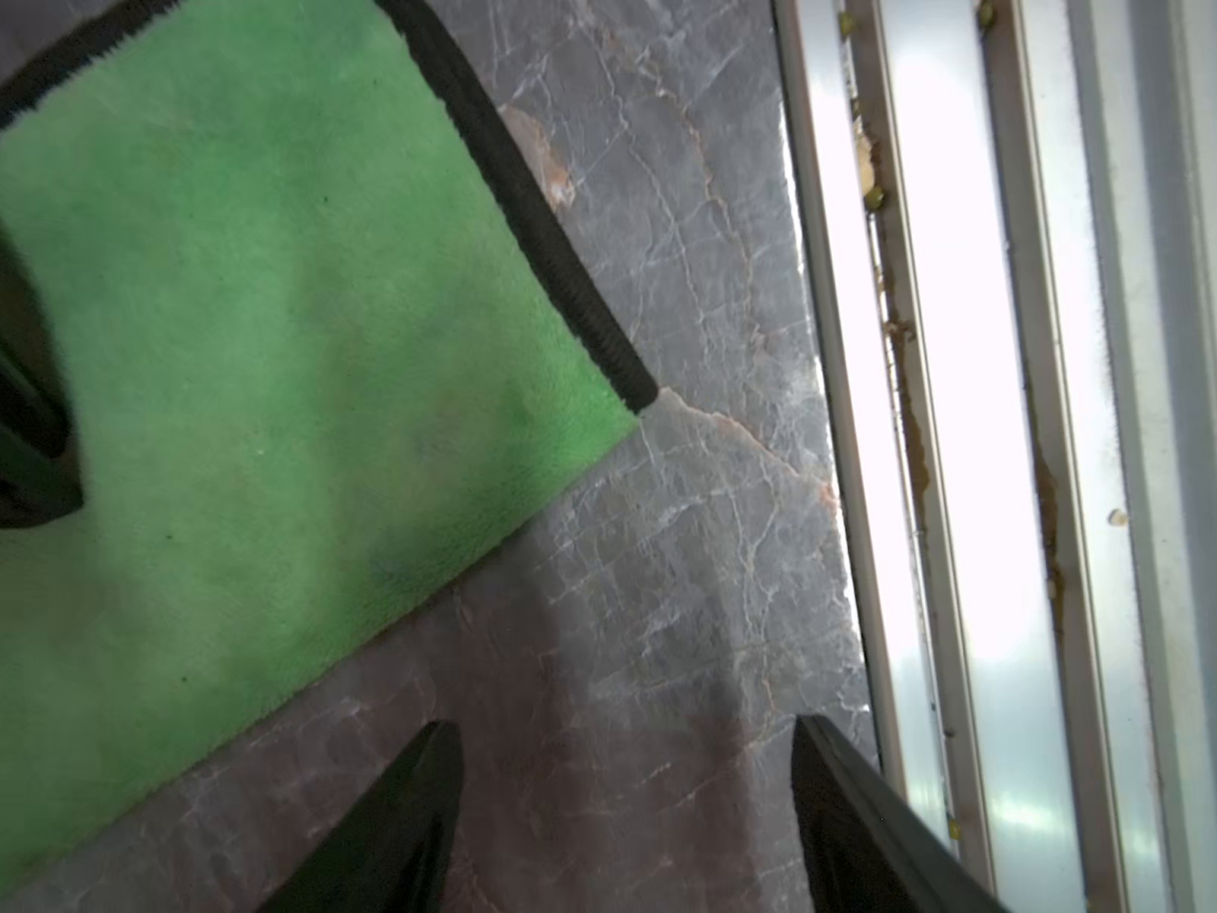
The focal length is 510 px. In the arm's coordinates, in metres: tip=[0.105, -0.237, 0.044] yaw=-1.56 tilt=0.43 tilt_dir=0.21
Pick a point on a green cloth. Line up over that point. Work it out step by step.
Green cloth: pixel (340, 394)
Going straight down, the gripper lands at: (641, 655)
Offset right in the image ≈ -0.078 m
Offset up in the image ≈ 0.063 m
Image right, in the arm's axes = (cos(yaw), sin(yaw)) = (cos(-1.56), sin(-1.56)) = (0.011, -1.000)
Image up, in the arm's axes = (-sin(yaw), cos(yaw)) = (1.000, 0.011)
Move = offset right × image right + offset up × image up = -0.078 × (0.011, -1.000) + 0.063 × (1.000, 0.011) = (0.062, 0.079) m
New position = tip + move = (0.105, -0.237) + (0.062, 0.079) = (0.167, -0.158) m
Length of the move = √(0.062² + 0.079²) = 0.100 m
Lined up before moving (within 0.02 m)? 0.100 ≥ 0.02, so no
